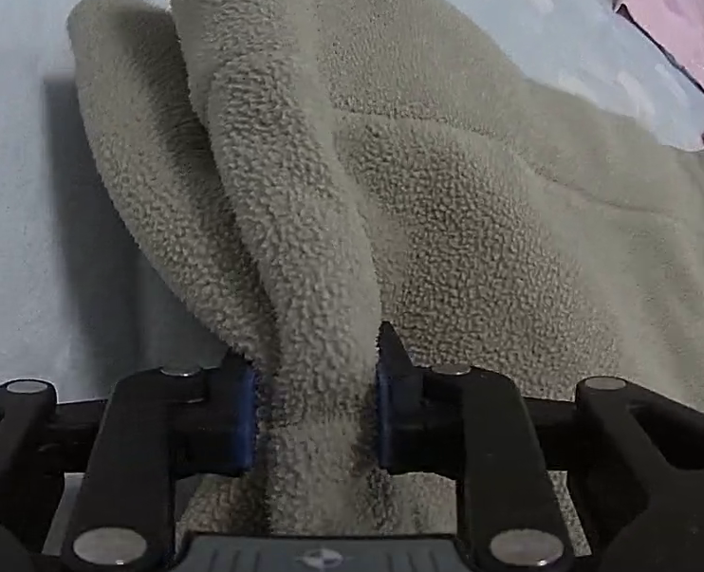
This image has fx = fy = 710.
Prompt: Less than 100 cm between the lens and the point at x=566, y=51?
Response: yep

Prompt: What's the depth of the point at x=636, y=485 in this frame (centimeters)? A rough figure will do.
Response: The camera is 8 cm from the point at x=636, y=485.

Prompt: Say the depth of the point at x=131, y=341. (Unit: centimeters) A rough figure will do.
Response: 20 cm, roughly.

